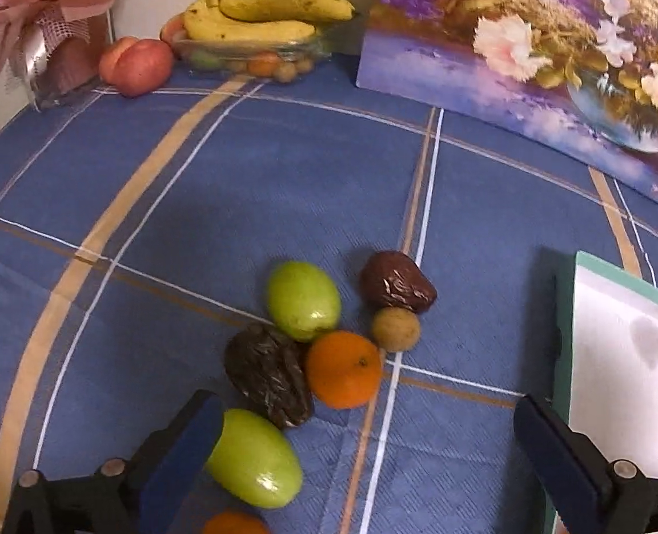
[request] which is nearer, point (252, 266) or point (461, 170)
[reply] Point (252, 266)
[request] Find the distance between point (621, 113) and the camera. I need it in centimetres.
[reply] 26.6 cm
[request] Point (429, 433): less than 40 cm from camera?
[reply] Yes
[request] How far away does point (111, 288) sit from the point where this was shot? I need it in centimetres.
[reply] 20.6 cm
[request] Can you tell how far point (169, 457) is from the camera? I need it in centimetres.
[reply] 7.0 cm
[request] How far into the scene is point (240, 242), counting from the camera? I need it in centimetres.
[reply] 23.0 cm
